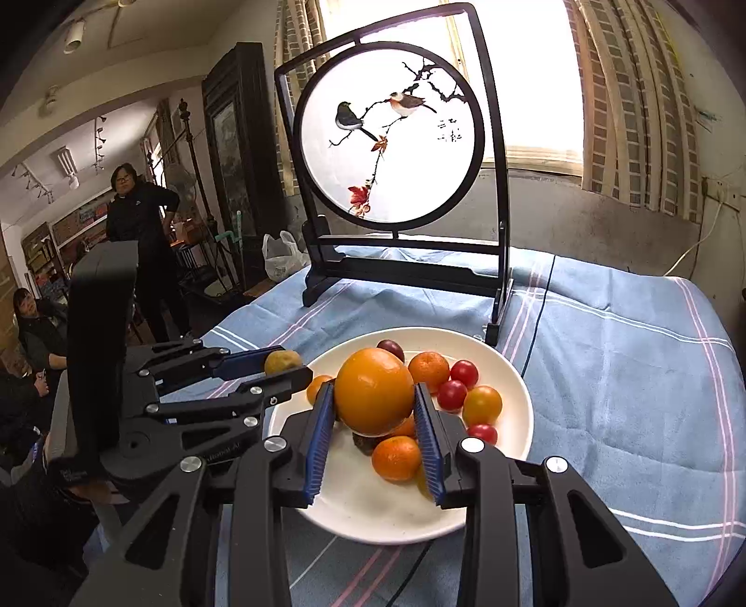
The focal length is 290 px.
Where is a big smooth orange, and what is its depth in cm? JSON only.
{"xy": [374, 391], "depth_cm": 11.5}
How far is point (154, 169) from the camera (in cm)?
227.9
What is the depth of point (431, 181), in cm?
36.1
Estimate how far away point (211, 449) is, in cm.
9.6
